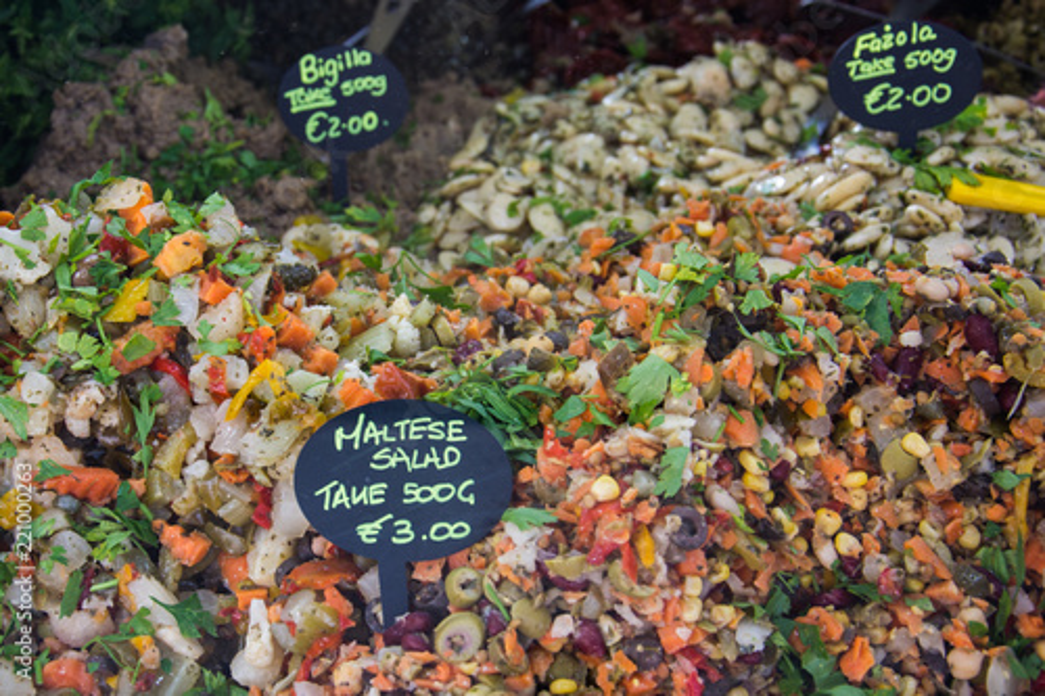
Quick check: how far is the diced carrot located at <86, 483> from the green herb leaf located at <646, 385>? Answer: It comes to 23.1 centimetres.
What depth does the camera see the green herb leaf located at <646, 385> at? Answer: The green herb leaf located at <646, 385> sits about 50.2 centimetres away.
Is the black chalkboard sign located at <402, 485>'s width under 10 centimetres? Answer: Yes
